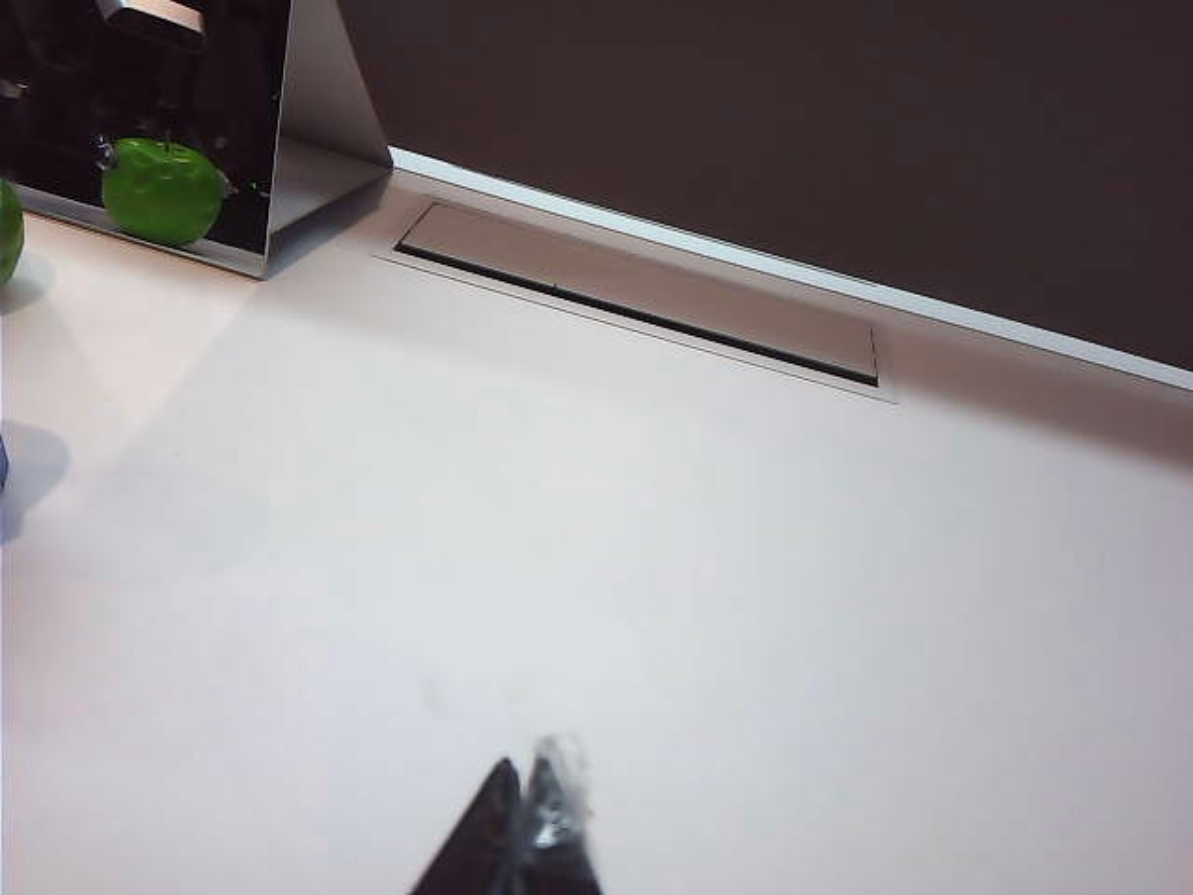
Measured side to side, is the apple at (x=163, y=191) larger than 4 centimetres?
1. Yes
2. No
1
